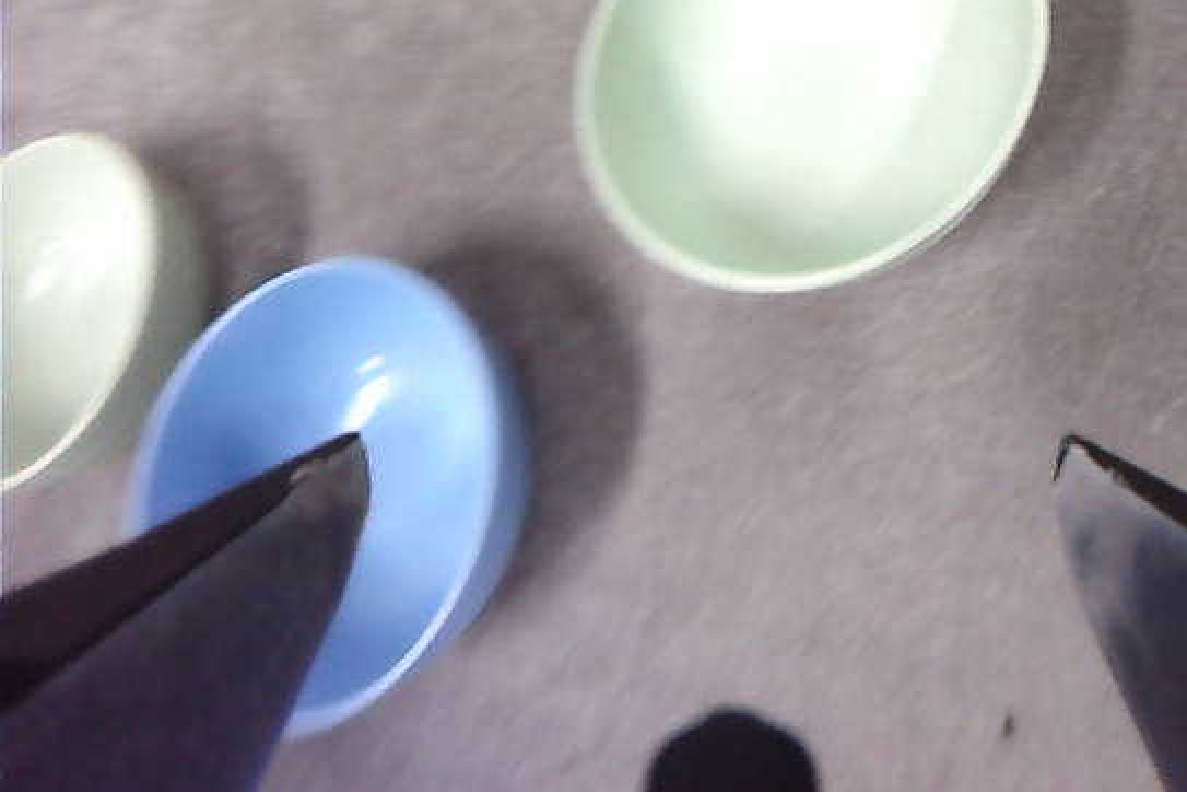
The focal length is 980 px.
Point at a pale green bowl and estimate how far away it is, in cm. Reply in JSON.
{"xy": [814, 60], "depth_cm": 33.3}
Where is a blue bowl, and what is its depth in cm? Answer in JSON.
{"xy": [418, 502], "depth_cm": 34.7}
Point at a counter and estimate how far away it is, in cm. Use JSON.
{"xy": [919, 471], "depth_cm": 28.9}
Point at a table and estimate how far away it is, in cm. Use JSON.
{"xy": [875, 493], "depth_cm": 29.2}
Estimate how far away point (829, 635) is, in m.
0.29
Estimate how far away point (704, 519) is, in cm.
31.0
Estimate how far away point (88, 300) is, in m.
0.42
